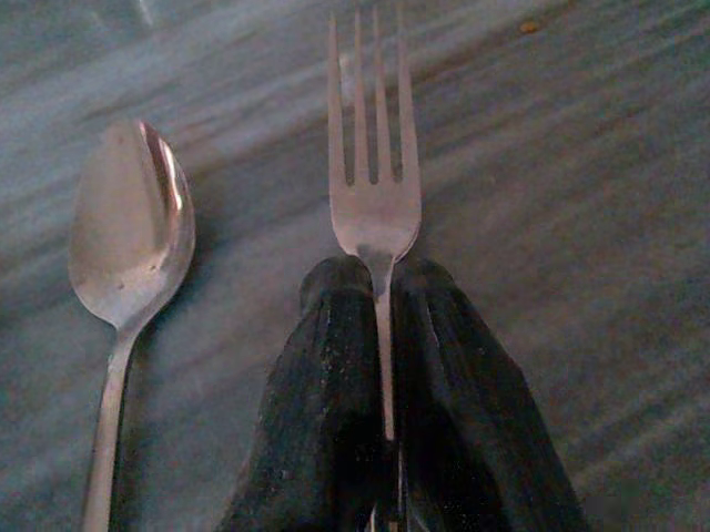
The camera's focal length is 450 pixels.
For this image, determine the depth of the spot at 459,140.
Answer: The camera sees the spot at 459,140 at a depth of 13.4 centimetres.
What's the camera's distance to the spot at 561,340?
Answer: The camera sees the spot at 561,340 at a depth of 9.7 centimetres.
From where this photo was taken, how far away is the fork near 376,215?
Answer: The camera is separated from the fork near 376,215 by 11.9 centimetres.
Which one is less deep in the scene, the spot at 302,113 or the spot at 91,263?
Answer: When the spot at 302,113 and the spot at 91,263 are compared by distance to the camera, the closer is the spot at 91,263.
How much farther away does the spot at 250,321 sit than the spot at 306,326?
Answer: The camera's distance to the spot at 250,321 is greater than its distance to the spot at 306,326 by 3.2 centimetres.
